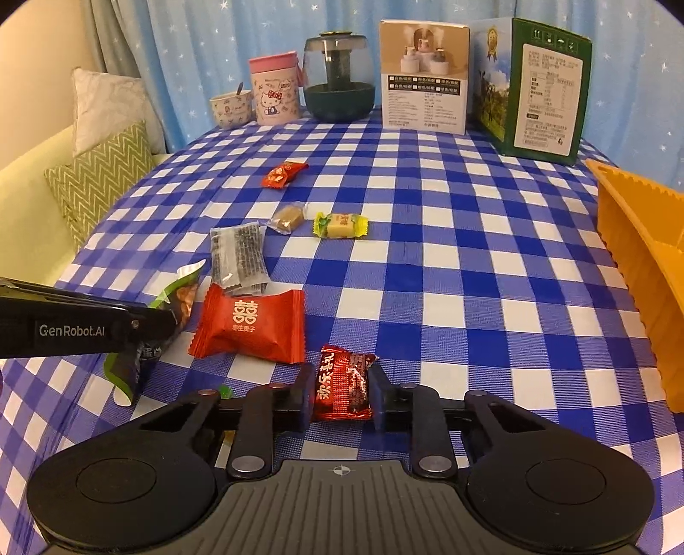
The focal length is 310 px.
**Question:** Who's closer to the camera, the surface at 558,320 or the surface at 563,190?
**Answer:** The surface at 558,320

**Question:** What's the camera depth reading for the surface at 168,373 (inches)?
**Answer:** About 7.1 in

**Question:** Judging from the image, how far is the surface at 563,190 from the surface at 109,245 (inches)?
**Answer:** About 20.9 in

